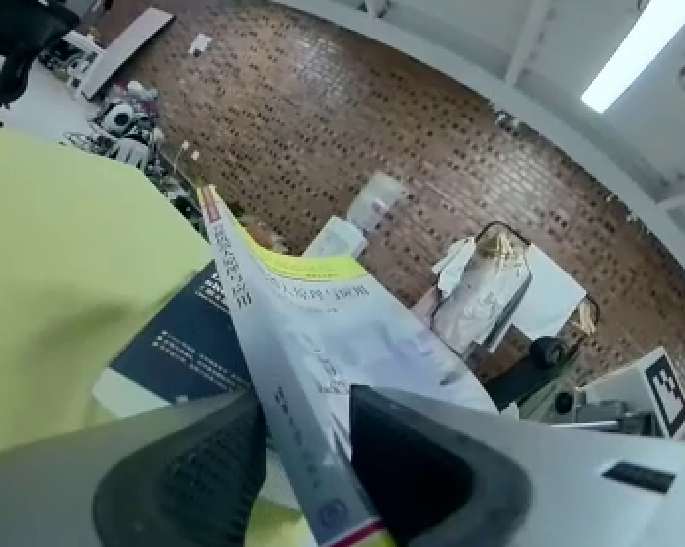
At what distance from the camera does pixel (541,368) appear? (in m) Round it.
It's about 1.49 m away.
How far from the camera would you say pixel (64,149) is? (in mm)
Approximately 337 mm.
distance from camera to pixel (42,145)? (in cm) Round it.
Roughly 29 cm from the viewpoint.
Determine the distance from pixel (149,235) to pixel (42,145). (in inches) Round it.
Around 9 in.
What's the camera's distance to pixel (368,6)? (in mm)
Close to 2435 mm.
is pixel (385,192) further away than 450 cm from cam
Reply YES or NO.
NO
